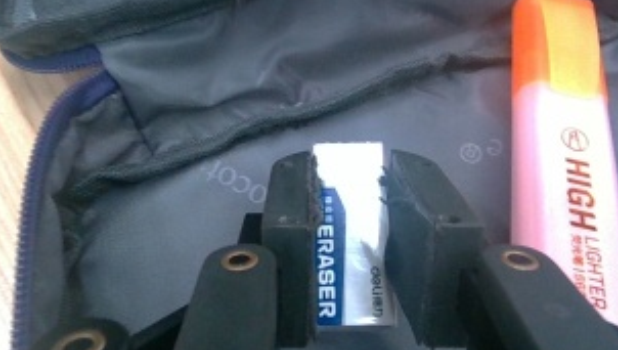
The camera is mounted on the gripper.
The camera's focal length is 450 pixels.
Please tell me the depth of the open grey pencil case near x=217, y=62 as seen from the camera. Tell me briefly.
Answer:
13.4 cm.
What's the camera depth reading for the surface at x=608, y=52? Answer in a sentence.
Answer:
The depth is 14.6 cm.
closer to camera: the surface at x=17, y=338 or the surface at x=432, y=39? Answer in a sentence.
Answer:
The surface at x=17, y=338 is closer to the camera.
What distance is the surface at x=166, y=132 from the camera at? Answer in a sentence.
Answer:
Its depth is about 13.4 cm.
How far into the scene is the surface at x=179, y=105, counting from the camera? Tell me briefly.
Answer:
About 13.2 cm from the camera.
